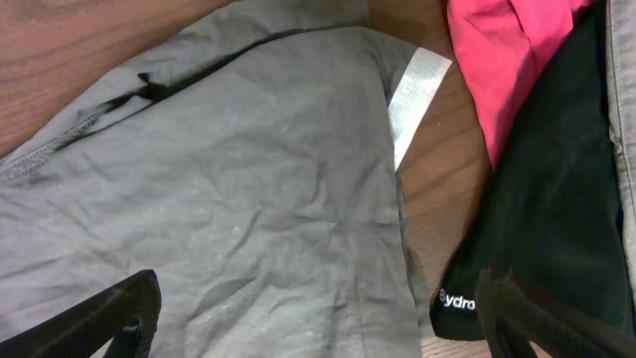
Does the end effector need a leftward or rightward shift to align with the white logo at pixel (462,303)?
Right
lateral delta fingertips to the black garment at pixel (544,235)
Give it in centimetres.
Right 17.1 centimetres
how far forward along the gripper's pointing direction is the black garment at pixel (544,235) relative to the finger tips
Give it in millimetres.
Roughly 130 millimetres
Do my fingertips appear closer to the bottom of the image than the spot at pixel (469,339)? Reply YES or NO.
NO
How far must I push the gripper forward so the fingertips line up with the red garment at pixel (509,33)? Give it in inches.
Roughly 7.0 inches
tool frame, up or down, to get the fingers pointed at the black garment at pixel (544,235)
Down
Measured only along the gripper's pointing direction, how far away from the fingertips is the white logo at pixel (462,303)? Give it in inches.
Roughly 4.7 inches
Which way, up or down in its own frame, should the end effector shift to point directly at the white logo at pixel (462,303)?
Down
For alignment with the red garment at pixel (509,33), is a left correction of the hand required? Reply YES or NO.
NO
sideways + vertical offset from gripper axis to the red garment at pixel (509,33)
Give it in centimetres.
Right 13.7 centimetres, up 7.0 centimetres
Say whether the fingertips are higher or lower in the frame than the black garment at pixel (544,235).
Lower
